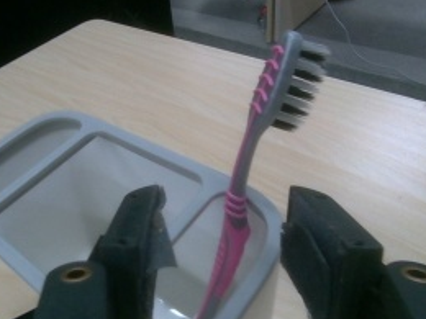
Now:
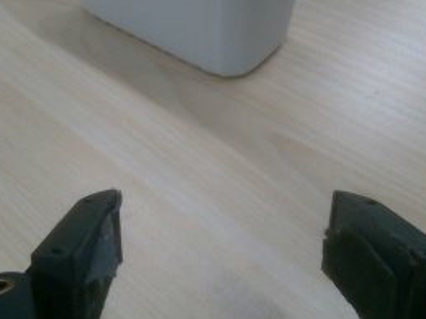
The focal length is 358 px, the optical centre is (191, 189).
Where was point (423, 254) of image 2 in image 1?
on the gripper
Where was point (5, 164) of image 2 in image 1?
out of view
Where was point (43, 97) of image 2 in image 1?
out of view
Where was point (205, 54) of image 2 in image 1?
out of view
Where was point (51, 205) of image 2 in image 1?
out of view
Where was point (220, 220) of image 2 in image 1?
out of view
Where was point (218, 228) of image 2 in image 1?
out of view
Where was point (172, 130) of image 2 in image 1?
out of view
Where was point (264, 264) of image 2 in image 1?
out of view
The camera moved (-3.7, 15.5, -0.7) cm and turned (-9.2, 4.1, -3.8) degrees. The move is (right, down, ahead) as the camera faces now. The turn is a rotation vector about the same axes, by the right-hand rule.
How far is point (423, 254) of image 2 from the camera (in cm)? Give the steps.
Same point in image 1: it moves with the camera, so can't triangulate
Estimated depth ≈ 6.8 cm
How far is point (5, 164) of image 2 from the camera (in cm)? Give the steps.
Same point in image 1: out of view, so can't triangulate
Estimated depth ≈ 18.6 cm
